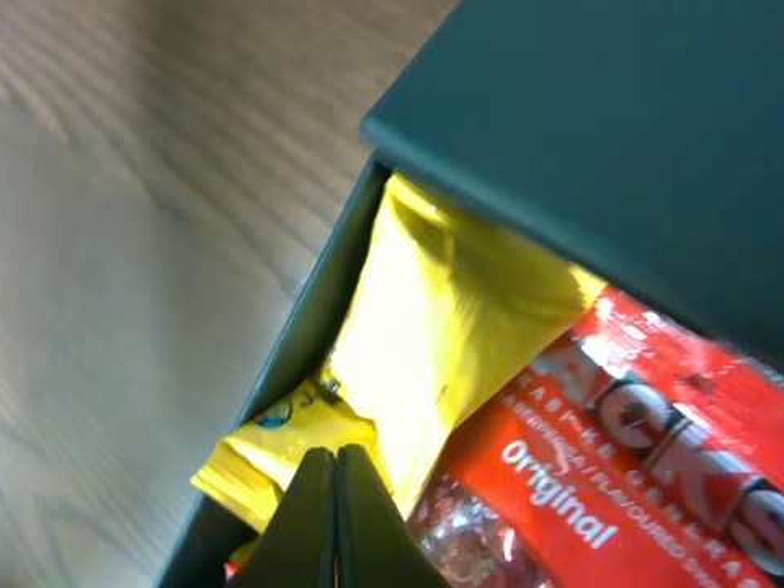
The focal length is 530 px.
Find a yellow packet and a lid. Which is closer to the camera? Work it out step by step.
Yellow packet: pixel (244, 476), depth ≈ 14.1 cm
Lid: pixel (632, 124), depth ≈ 10.5 cm
Depths: 10.5 < 14.1
Closer to the camera: lid
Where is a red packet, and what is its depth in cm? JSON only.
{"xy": [662, 472], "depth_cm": 12.6}
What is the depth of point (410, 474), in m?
0.127
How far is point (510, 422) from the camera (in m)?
0.137
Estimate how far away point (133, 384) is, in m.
0.283
